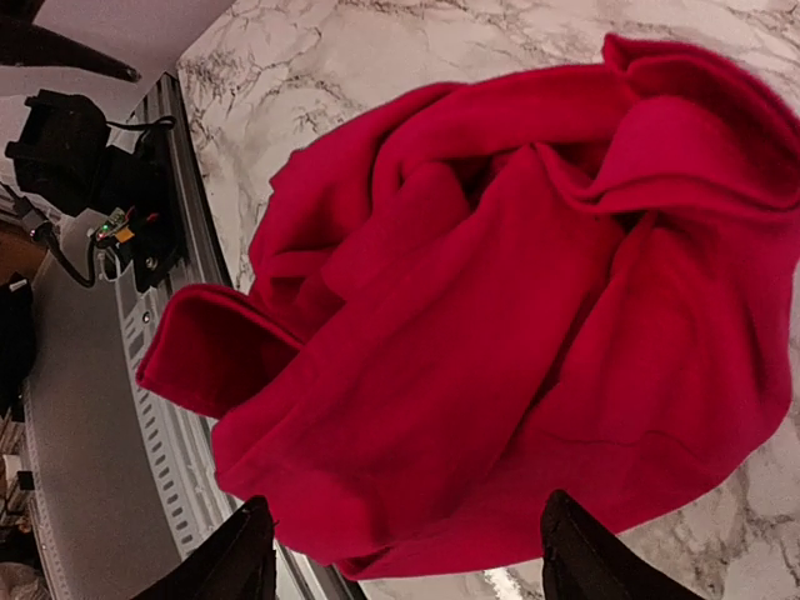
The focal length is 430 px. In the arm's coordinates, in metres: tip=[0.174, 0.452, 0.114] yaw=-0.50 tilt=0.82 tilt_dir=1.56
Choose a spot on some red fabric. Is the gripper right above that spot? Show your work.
Red fabric: pixel (520, 294)
Where the gripper would land: (423, 509)
Gap right in the image: about 0.028 m
Gap up in the image: about 0.054 m
Image right, in the arm's axes = (cos(yaw), sin(yaw)) = (cos(-0.50), sin(-0.50)) = (0.878, -0.479)
Image up, in the arm's axes = (-sin(yaw), cos(yaw)) = (0.479, 0.878)
Move = gap right * image right + gap up * image up = 0.028 * (0.878, -0.479) + 0.054 * (0.479, 0.878) = (0.050, 0.034) m
New position = tip + move = (0.174, 0.452) + (0.050, 0.034) = (0.224, 0.486) m
Distance to move = sqrt(0.050^2 + 0.034^2) = 0.060 m
Lined up (within 0.02 m)? 0.060 >= 0.02, so no
